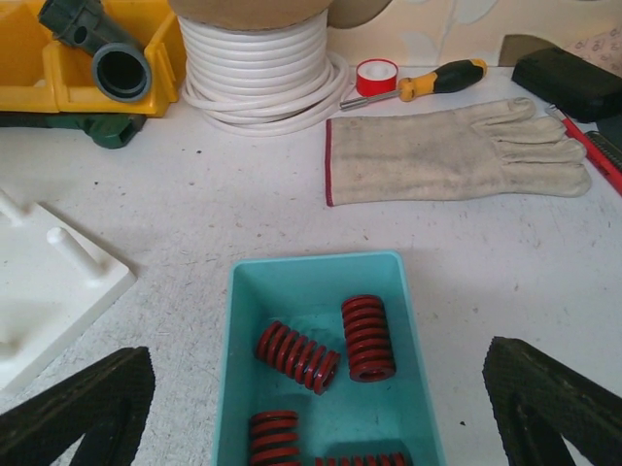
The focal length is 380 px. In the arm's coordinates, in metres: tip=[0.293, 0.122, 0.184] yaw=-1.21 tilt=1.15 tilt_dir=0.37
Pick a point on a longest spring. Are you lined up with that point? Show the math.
Longest spring: pixel (273, 436)
Spot straight below the gripper: (325, 464)
Gap right in the picture: about -0.029 m
Gap up in the picture: about 0.011 m
Picture right, in the arm's axes = (cos(yaw), sin(yaw)) = (cos(-1.21), sin(-1.21)) = (0.353, -0.936)
Picture up, in the arm's axes = (-sin(yaw), cos(yaw)) = (0.936, 0.353)
Move = gap right * picture right + gap up * picture up = -0.029 * (0.353, -0.936) + 0.011 * (0.936, 0.353) = (0.000, 0.031) m
Target = tip + move = (0.293, 0.122) + (0.000, 0.031) = (0.293, 0.153) m
Distance to move = sqrt(0.000^2 + 0.031^2) = 0.031 m
Lined up (within 0.02 m)? 0.031 >= 0.02, so no
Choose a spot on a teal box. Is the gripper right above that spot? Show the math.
Teal box: pixel (385, 416)
Spot straight below the gripper: (325, 464)
Gap right in the picture: about 0.040 m
Gap up in the picture: about 0.026 m
Picture right, in the arm's axes = (cos(yaw), sin(yaw)) = (cos(-1.21), sin(-1.21)) = (0.353, -0.936)
Picture up, in the arm's axes = (-sin(yaw), cos(yaw)) = (0.936, 0.353)
Move = gap right * picture right + gap up * picture up = 0.040 * (0.353, -0.936) + 0.026 * (0.936, 0.353) = (0.038, -0.028) m
Target = tip + move = (0.293, 0.122) + (0.038, -0.028) = (0.331, 0.094) m
Distance to move = sqrt(0.038^2 + (-0.028)^2) = 0.047 m
Lined up (within 0.02 m)? 0.047 >= 0.02, so no
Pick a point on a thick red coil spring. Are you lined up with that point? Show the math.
Thick red coil spring: pixel (284, 349)
Spot straight below the gripper: (325, 464)
Gap right in the picture: about -0.025 m
Gap up in the picture: about 0.061 m
Picture right, in the arm's axes = (cos(yaw), sin(yaw)) = (cos(-1.21), sin(-1.21)) = (0.353, -0.936)
Picture up, in the arm's axes = (-sin(yaw), cos(yaw)) = (0.936, 0.353)
Move = gap right * picture right + gap up * picture up = -0.025 * (0.353, -0.936) + 0.061 * (0.936, 0.353) = (0.048, 0.045) m
Target = tip + move = (0.293, 0.122) + (0.048, 0.045) = (0.341, 0.167) m
Distance to move = sqrt(0.048^2 + 0.045^2) = 0.066 m
Lined up (within 0.02 m)? 0.066 >= 0.02, so no
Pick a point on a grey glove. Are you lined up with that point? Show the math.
Grey glove: pixel (487, 149)
Spot straight below the gripper: (325, 464)
Gap right in the picture: about 0.160 m
Gap up in the picture: about 0.251 m
Picture right, in the arm's axes = (cos(yaw), sin(yaw)) = (cos(-1.21), sin(-1.21)) = (0.353, -0.936)
Picture up, in the arm's axes = (-sin(yaw), cos(yaw)) = (0.936, 0.353)
Move = gap right * picture right + gap up * picture up = 0.160 * (0.353, -0.936) + 0.251 * (0.936, 0.353) = (0.291, -0.061) m
Target = tip + move = (0.293, 0.122) + (0.291, -0.061) = (0.584, 0.061) m
Distance to move = sqrt(0.291^2 + (-0.061)^2) = 0.297 m
Lined up (within 0.02 m)? 0.297 >= 0.02, so no
